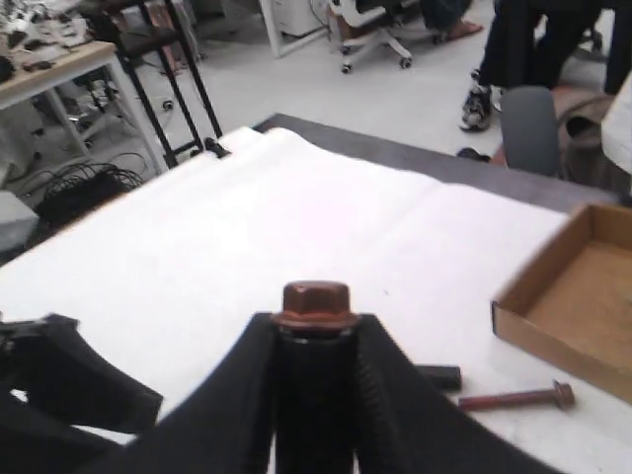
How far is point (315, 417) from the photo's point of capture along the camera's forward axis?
0.102 m

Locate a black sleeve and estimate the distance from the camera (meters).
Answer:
(311, 396), 0.102 meters

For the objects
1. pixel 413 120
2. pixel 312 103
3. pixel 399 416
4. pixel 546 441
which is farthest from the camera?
pixel 312 103

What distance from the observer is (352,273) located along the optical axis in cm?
49.3

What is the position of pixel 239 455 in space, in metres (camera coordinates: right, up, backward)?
(-0.010, -0.031, -0.062)

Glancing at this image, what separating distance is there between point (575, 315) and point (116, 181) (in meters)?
1.968

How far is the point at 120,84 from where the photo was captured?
5.747 ft

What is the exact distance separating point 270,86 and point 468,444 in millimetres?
3098

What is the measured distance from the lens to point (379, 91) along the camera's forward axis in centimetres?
260.0

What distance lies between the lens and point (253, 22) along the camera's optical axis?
432.1cm

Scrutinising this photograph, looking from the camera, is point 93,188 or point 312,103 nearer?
point 93,188

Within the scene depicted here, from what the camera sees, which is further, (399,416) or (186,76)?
(186,76)

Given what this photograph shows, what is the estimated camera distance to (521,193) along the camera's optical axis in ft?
1.754

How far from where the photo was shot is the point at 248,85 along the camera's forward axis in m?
3.138

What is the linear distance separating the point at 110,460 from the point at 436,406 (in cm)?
4.8

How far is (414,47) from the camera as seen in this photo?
118.79 inches

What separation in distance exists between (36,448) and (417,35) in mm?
3198

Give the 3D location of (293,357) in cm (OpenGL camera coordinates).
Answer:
(-0.5, -3.0, -10.2)

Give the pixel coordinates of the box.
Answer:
(553,327)
